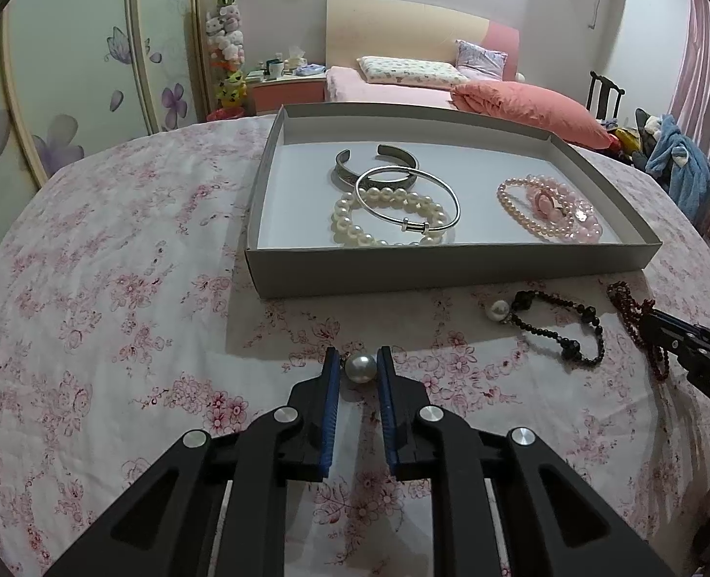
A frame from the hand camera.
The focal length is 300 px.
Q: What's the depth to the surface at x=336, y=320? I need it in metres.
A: 0.144
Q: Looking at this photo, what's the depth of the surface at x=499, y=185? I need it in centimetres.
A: 23.4
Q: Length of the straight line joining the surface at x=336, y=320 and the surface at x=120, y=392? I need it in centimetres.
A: 11.9
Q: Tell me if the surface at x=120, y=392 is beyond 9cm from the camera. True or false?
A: True
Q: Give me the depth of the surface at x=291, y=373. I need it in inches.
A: 4.9
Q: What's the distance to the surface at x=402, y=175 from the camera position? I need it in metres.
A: 0.227
